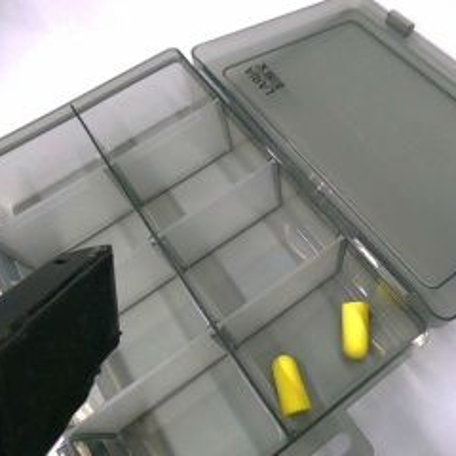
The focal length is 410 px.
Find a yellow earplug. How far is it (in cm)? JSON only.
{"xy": [295, 401], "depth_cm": 17.0}
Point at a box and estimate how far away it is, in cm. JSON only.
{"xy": [303, 175], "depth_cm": 19.0}
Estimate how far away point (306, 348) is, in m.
0.191
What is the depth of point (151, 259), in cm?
18.4
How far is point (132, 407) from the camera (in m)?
0.167
